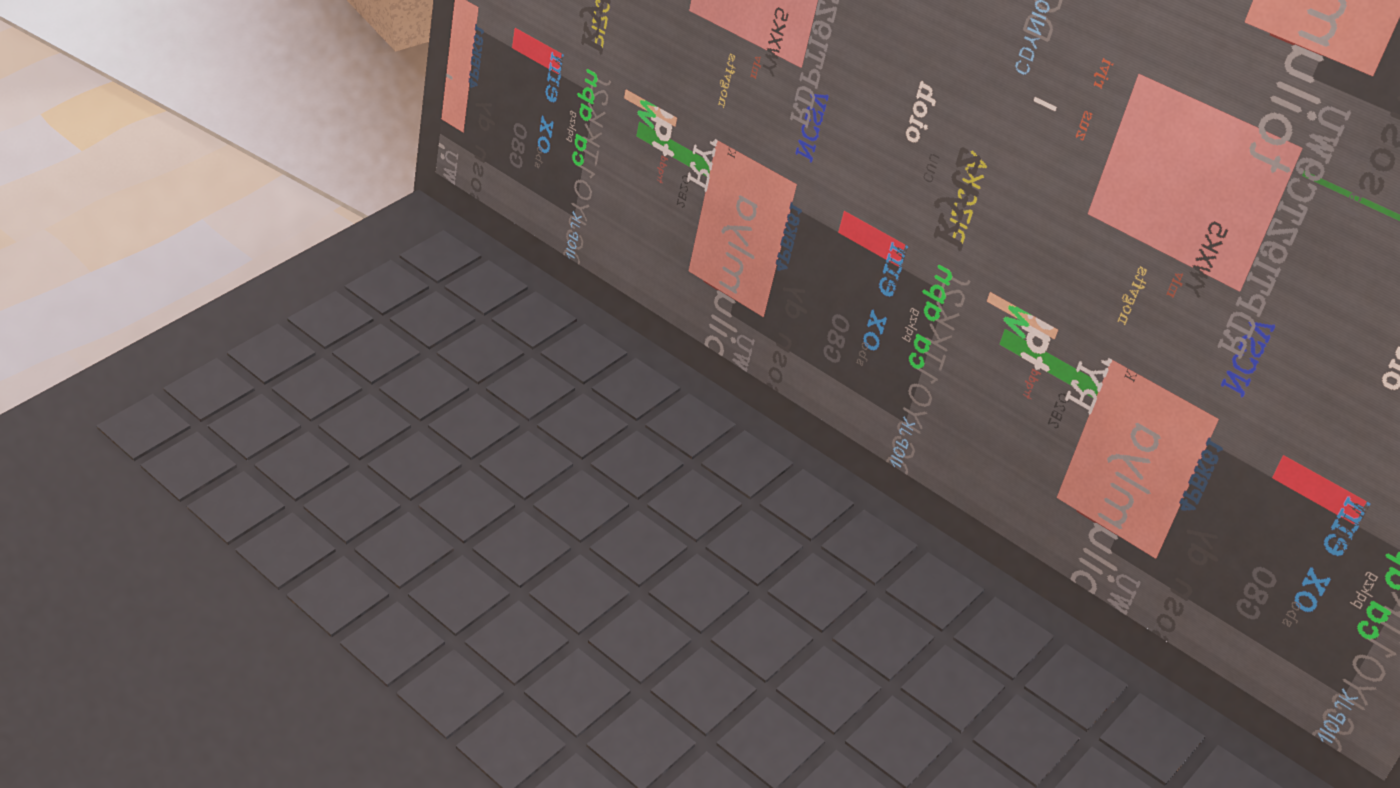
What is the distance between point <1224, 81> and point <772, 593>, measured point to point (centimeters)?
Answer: roughly 14.6 centimetres
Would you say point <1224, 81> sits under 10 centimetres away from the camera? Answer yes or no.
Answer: no
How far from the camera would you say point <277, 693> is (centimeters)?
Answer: That's 34.1 centimetres.
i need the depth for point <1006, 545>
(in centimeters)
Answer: I'd say 37.0 centimetres.
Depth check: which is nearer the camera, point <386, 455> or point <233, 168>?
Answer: That's point <386, 455>.
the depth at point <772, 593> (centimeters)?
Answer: Approximately 36.4 centimetres.
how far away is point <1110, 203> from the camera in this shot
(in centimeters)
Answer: About 32.5 centimetres from the camera.
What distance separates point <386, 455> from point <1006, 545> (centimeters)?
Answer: About 14.9 centimetres.
